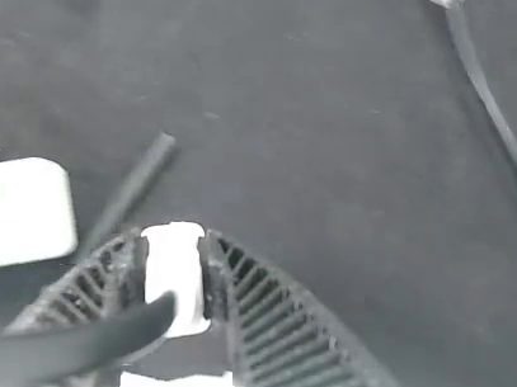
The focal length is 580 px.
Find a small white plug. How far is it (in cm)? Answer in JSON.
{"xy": [177, 288], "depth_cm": 12.1}
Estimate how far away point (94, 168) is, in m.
0.20
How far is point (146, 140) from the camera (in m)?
0.21
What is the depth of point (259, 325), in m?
0.10
